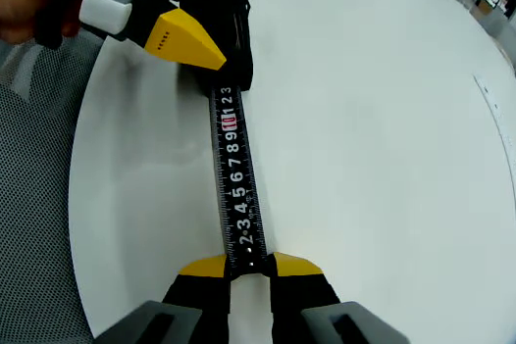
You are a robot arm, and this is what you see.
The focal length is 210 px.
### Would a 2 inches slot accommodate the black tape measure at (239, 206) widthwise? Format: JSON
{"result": true}

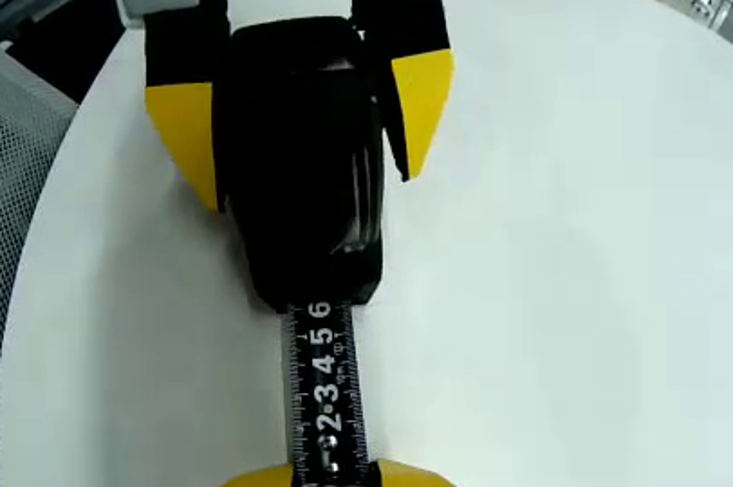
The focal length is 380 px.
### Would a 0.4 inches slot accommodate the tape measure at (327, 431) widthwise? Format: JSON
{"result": false}

